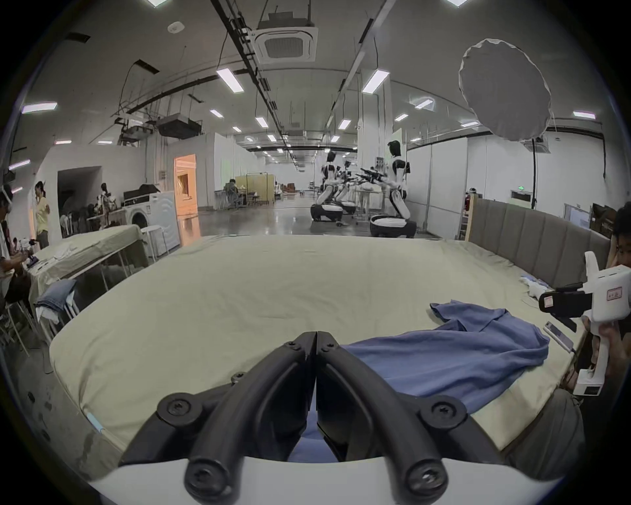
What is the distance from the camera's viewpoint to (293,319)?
40.5cm

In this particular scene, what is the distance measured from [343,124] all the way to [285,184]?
3548 millimetres

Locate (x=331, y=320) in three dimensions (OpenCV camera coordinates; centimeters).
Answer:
(3.5, 15.1, 40.5)

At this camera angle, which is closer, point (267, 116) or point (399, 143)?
point (399, 143)

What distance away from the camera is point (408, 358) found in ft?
0.901

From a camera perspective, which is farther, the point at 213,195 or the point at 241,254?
the point at 213,195

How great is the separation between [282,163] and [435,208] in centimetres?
659.3

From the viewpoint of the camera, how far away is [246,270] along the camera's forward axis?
644 mm

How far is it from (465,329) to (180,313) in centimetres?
69.4

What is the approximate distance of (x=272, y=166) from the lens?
7393mm

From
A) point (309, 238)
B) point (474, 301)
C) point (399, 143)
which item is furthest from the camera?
point (399, 143)

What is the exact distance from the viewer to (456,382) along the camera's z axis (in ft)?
0.641

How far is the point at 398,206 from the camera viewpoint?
2632 millimetres

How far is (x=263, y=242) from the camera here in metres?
0.965

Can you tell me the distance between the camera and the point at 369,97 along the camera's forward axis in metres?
4.773

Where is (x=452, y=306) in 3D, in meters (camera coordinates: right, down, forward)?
(0.351, 0.138, 0.386)

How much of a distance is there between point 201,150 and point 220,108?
1.898 m

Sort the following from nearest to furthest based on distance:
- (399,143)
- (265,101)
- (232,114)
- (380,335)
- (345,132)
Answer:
1. (380,335)
2. (399,143)
3. (265,101)
4. (232,114)
5. (345,132)

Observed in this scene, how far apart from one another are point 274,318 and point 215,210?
24.162ft

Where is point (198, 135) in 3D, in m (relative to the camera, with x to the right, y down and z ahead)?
(-4.564, -4.610, 5.379)

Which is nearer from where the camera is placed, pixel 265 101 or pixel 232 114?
pixel 265 101

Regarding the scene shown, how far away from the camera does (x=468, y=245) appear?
3.410 ft

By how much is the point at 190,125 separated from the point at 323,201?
19.269 ft
